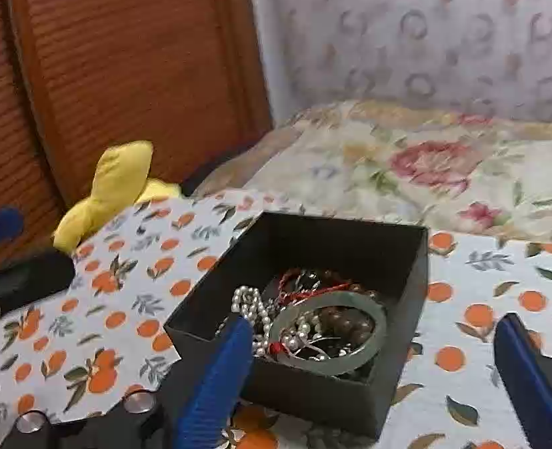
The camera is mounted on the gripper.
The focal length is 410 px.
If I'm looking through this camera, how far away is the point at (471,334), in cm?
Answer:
23.9 cm
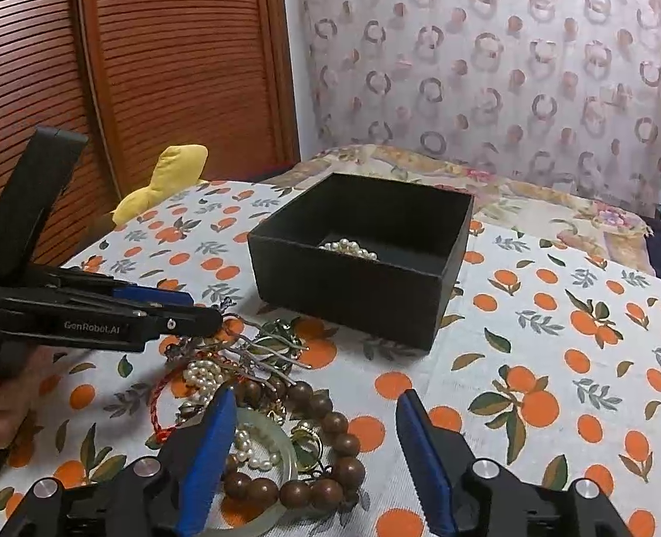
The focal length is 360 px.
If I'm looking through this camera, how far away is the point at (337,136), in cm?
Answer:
228.1 cm
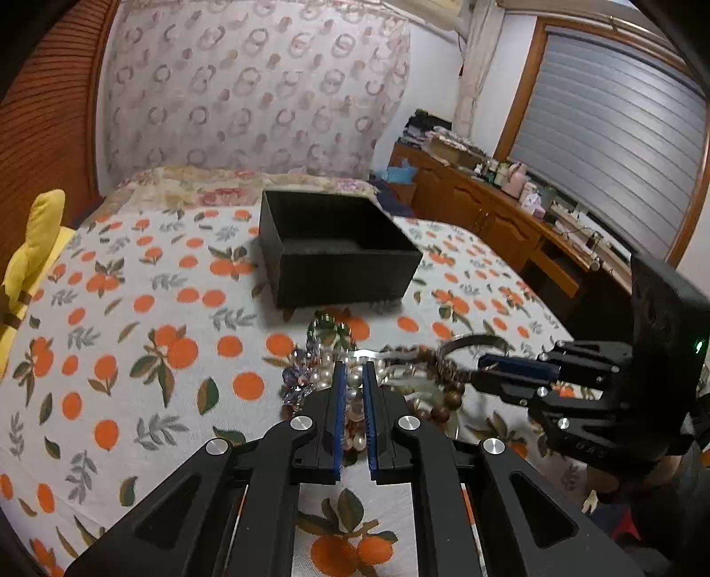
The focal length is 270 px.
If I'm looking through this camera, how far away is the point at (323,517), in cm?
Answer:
11.4 cm
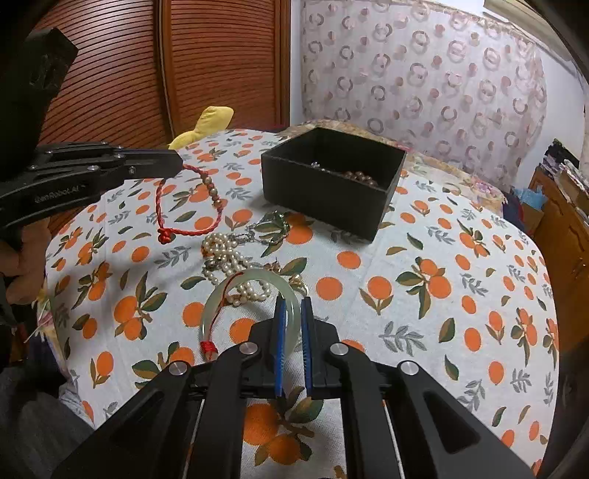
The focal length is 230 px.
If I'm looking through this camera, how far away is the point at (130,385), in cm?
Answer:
10.7 cm
